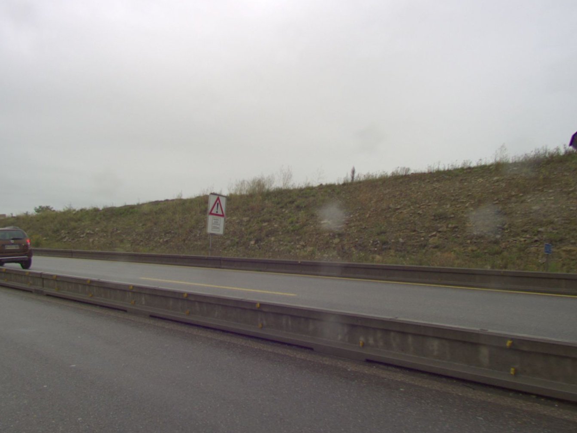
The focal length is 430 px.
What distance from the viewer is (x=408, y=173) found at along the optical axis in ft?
88.7

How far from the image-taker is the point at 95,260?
861 inches

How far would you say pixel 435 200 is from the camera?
75.3ft

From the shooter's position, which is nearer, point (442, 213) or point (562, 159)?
point (442, 213)

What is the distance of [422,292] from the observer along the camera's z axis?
404 inches

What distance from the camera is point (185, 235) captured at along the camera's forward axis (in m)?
29.7

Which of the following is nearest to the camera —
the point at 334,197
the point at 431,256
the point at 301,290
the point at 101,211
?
the point at 301,290

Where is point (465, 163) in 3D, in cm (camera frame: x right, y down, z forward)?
(1037, -306, 2644)

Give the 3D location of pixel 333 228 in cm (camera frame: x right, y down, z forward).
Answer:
(244, 67, 2373)

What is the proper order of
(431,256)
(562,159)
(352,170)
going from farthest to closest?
(352,170) → (562,159) → (431,256)

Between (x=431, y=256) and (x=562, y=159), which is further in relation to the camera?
(x=562, y=159)

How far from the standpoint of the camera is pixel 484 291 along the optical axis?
1087 centimetres

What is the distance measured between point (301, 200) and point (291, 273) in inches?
572

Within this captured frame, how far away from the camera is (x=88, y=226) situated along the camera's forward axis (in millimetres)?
39470

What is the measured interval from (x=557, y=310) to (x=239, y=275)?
8.66m

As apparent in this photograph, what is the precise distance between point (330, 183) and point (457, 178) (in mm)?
8062

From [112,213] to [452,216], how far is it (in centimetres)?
3227

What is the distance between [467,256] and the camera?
1771 centimetres

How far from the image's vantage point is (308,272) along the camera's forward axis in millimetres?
14362

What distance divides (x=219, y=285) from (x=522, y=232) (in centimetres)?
1312

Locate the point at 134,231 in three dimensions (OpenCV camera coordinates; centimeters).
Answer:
(-1262, 116, 3401)

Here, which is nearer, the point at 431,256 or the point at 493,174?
the point at 431,256

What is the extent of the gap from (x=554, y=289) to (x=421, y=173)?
58.3ft
